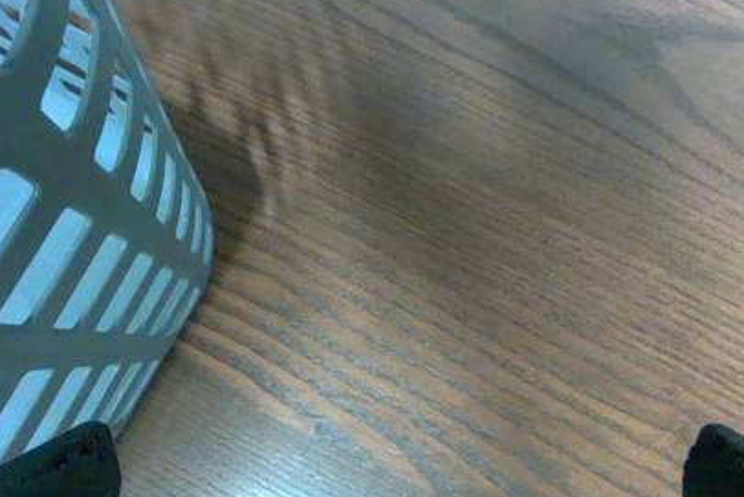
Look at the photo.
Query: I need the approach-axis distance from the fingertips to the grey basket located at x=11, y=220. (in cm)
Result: 1.9 centimeters
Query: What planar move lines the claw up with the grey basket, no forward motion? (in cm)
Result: 6.4 centimeters left and 3.3 centimeters up
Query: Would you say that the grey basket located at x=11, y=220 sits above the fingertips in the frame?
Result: yes
